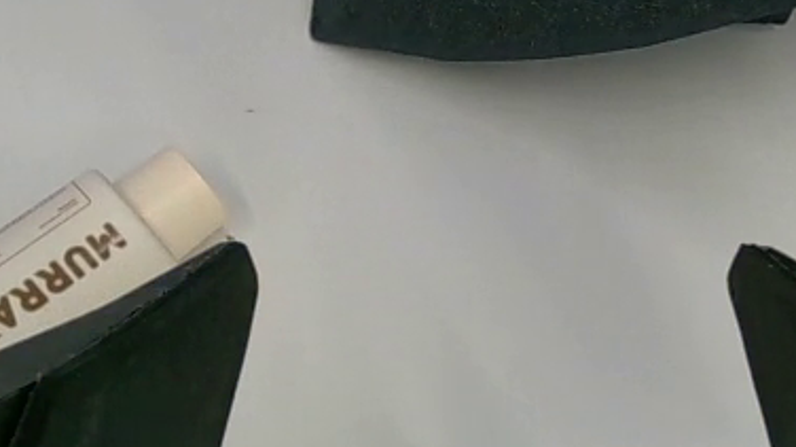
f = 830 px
how much to nudge the hand left or right for the white bottle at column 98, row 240
Give it in centimetres. Count right as positive.
=> -17.6
Distance the end effector must still advance to draw level with the white bottle? Give it in centimetres.
=> 12.1
